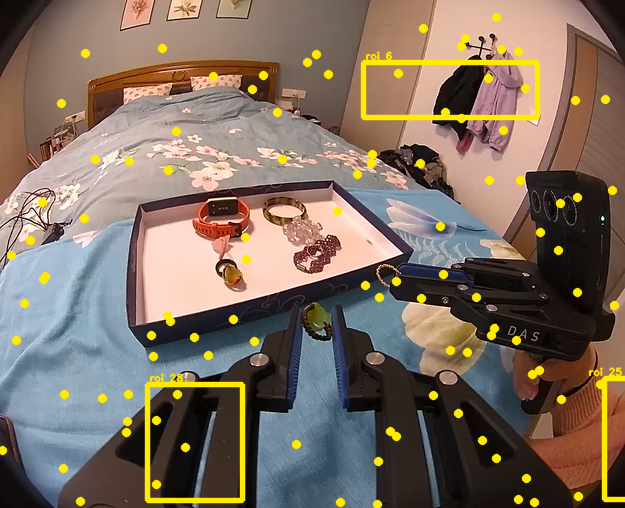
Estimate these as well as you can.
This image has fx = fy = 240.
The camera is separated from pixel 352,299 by 23.7 centimeters.
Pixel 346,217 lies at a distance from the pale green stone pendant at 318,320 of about 25.2 centimeters.
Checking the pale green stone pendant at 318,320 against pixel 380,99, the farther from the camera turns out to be pixel 380,99.
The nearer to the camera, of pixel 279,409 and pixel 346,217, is pixel 279,409.
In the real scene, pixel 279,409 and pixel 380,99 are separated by 244.6 centimeters, point to point.
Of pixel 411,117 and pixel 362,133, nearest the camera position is pixel 411,117.
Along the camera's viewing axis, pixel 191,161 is 52.3 centimeters out.
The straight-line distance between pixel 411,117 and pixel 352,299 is 201.3 centimeters.
